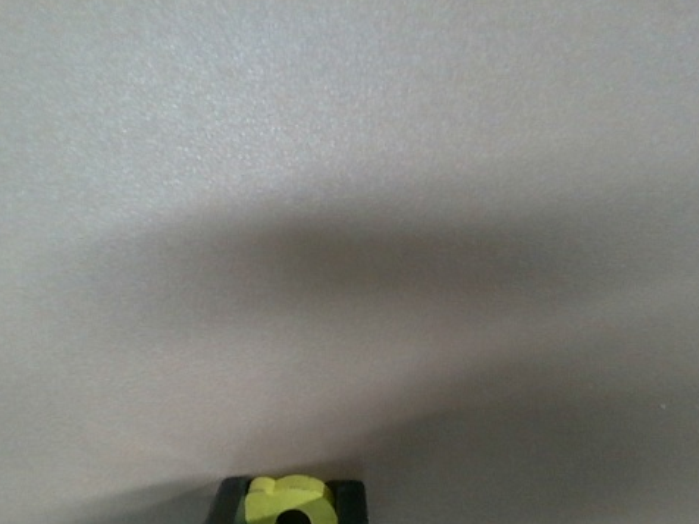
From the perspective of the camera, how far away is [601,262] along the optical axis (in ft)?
0.484

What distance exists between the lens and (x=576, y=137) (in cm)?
14.3

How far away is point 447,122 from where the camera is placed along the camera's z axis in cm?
14.1

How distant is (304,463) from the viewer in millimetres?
151

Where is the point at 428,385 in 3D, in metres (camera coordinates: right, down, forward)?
(0.021, 0.033, 0.149)

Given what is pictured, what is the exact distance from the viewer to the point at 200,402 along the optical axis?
147 millimetres

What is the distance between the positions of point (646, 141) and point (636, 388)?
0.210ft

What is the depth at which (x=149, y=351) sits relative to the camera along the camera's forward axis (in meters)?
0.144

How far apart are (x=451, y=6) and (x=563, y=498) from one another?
0.132 meters

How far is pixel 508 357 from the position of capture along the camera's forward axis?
0.150 meters

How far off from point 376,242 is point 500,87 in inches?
1.86

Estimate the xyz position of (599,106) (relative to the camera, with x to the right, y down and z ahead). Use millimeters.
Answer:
(60, -37, 142)

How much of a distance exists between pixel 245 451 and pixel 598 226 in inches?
4.27

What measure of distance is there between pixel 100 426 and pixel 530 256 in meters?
0.121

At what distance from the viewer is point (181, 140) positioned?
13.8 cm

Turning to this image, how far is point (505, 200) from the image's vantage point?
144mm

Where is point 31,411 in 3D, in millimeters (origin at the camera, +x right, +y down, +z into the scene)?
(-84, 40, 144)

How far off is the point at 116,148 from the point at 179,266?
1.26 inches
